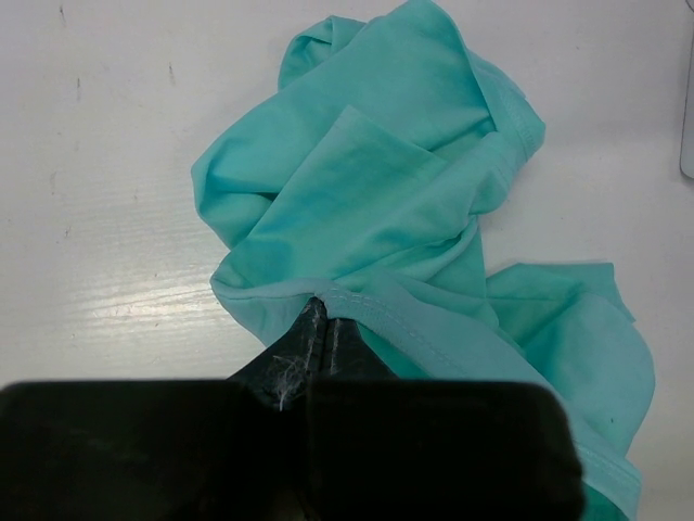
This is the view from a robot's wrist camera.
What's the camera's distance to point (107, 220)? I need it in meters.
0.292 m.

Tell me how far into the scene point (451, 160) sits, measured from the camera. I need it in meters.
0.252 m.

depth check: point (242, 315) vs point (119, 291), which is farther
Point (119, 291).

